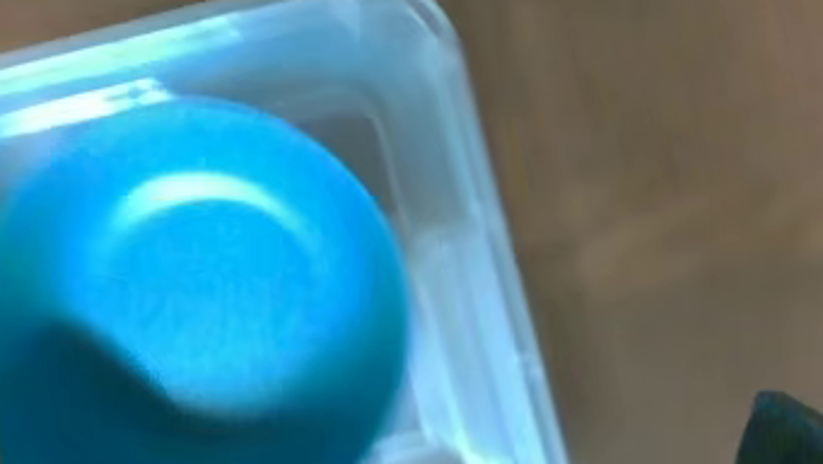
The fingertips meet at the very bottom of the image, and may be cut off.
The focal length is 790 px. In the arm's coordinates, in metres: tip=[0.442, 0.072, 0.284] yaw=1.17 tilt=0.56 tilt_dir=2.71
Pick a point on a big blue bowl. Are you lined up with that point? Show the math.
Big blue bowl: at (184, 303)
Where the gripper would land: (341, 322)
Error right in the picture ≈ -0.067 m
Error up in the picture ≈ 0.006 m
Picture right, in the arm's axes = (cos(yaw), sin(yaw)) = (cos(1.17), sin(1.17)) = (0.390, 0.921)
Picture up, in the arm's axes = (-sin(yaw), cos(yaw)) = (-0.921, 0.390)
Move = error right * picture right + error up * picture up = -0.067 * (0.390, 0.921) + 0.006 * (-0.921, 0.390) = (-0.032, -0.059) m
Target = tip + move = (0.442, 0.072) + (-0.032, -0.059) = (0.410, 0.013) m
Length of the move = sqrt((-0.032)^2 + (-0.059)^2) = 0.067 m
Lined up (within 0.02 m)? 0.067 >= 0.02, so no
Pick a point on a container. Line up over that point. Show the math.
Container: at (329, 49)
Where the gripper would land: (341, 322)
Error right in the picture ≈ -0.005 m
Error up in the picture ≈ 0.107 m
Picture right, in the arm's axes = (cos(yaw), sin(yaw)) = (cos(1.17), sin(1.17)) = (0.390, 0.921)
Picture up, in the arm's axes = (-sin(yaw), cos(yaw)) = (-0.921, 0.390)
Move = error right * picture right + error up * picture up = -0.005 * (0.390, 0.921) + 0.107 * (-0.921, 0.390) = (-0.100, 0.037) m
Target = tip + move = (0.442, 0.072) + (-0.100, 0.037) = (0.342, 0.109) m
Length of the move = sqrt((-0.100)^2 + 0.037^2) = 0.107 m
Lined up already (within 0.02 m)? 0.107 >= 0.02, so no
